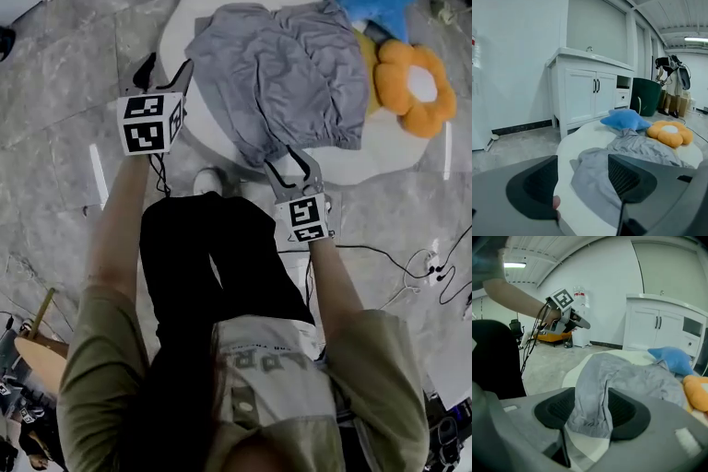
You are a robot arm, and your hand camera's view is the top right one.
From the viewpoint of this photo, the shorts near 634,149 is 37.6 cm away.
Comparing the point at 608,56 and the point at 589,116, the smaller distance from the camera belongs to the point at 589,116.
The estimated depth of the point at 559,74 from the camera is 52.7 cm.
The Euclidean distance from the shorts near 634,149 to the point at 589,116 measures 50.3 cm.
